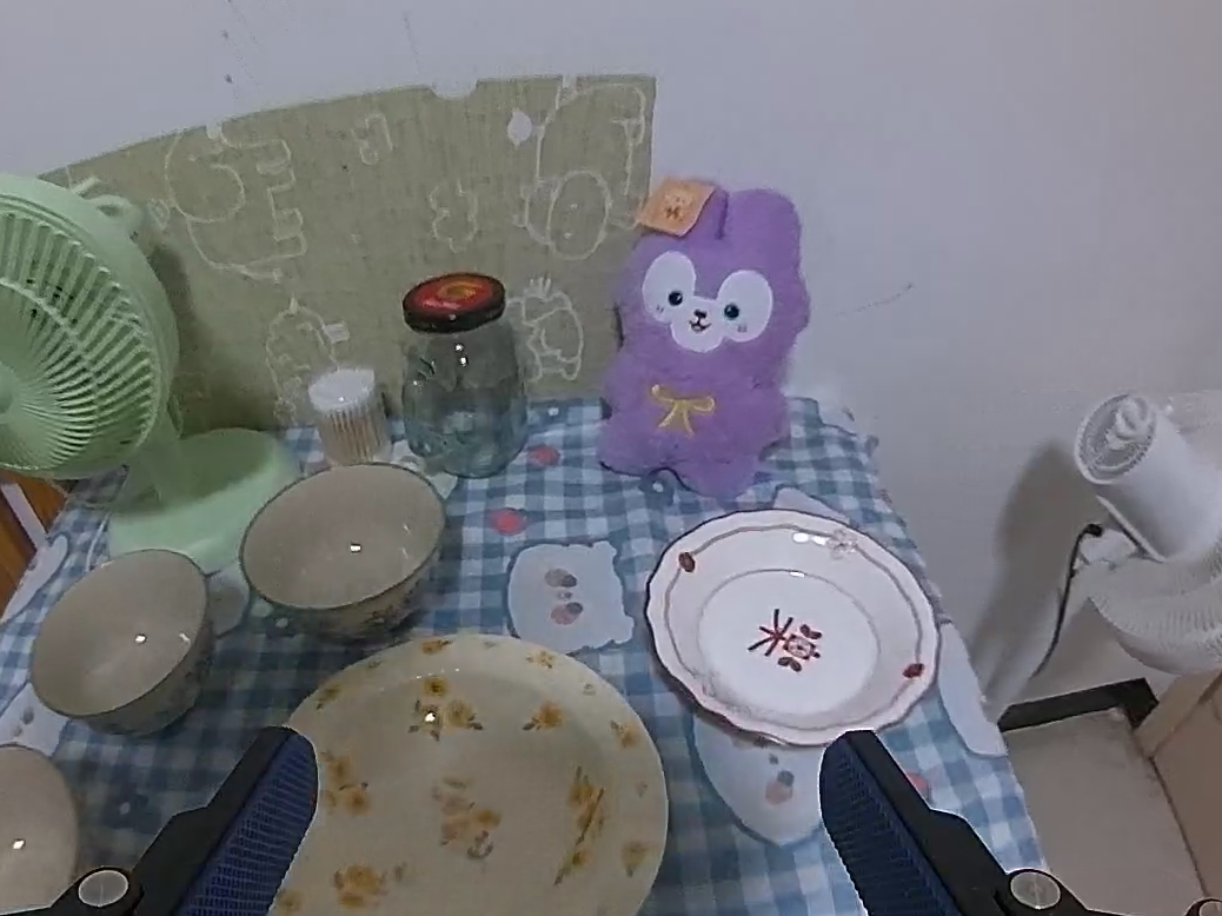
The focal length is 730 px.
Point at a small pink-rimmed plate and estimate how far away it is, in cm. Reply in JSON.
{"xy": [791, 625], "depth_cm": 43.1}
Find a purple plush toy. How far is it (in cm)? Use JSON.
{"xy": [712, 306], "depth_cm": 46.2}
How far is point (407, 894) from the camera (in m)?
0.32
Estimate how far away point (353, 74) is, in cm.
41.2
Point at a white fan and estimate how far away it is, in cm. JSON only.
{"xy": [1176, 486], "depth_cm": 45.5}
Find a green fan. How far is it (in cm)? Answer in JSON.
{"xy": [26, 317], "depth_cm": 28.3}
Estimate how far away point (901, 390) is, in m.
0.62
